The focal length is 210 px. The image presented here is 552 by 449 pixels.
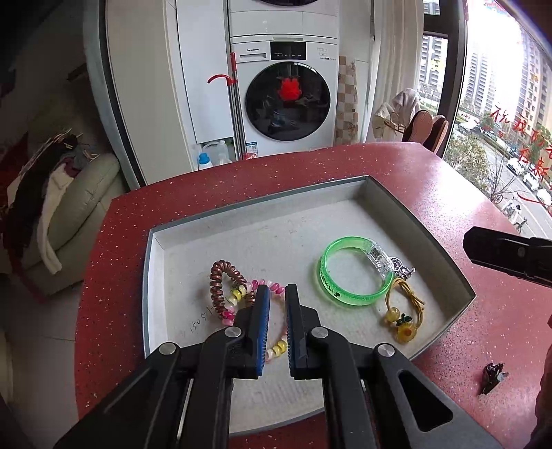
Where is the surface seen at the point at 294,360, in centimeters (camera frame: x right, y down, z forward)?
(0.6, 4.4, 6.6)

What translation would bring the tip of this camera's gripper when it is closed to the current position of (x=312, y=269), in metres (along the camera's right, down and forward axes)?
(0.034, -0.001, 0.078)

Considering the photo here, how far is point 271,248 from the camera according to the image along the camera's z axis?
0.23 metres

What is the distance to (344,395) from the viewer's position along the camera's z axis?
0.144 ft

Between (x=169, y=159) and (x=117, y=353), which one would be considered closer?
(x=117, y=353)

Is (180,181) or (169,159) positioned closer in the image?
(180,181)

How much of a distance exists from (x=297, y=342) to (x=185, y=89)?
1.23 metres

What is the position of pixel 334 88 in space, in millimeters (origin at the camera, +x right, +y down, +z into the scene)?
(331, -869, 1006)

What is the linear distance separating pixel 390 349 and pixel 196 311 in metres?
0.17

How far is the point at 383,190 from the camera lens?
247 millimetres

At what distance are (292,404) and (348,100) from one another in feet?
4.84

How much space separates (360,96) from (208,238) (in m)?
1.48

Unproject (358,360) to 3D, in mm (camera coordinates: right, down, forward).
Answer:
(29, 45, 64)

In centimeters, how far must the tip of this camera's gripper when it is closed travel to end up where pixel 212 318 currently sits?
8.4

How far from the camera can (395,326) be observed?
6.29 inches

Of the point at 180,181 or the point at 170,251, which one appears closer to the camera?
the point at 170,251

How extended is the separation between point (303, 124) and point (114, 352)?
1.31 meters

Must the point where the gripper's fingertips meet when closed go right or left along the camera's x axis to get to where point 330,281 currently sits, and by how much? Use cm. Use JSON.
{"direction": "right", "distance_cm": 4.7}

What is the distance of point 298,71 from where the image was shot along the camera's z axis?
89.3cm

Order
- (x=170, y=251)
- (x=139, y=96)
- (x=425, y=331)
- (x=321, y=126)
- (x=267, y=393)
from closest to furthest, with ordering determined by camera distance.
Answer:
1. (x=267, y=393)
2. (x=425, y=331)
3. (x=170, y=251)
4. (x=139, y=96)
5. (x=321, y=126)

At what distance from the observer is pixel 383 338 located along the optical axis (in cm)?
15.5

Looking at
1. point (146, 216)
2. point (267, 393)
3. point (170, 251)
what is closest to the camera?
point (267, 393)

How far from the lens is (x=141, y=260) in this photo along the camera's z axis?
9.03 inches

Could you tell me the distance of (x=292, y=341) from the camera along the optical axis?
75 mm

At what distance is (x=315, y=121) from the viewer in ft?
3.75

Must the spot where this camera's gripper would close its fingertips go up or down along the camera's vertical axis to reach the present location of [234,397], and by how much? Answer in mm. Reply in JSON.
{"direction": "down", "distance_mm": 90}
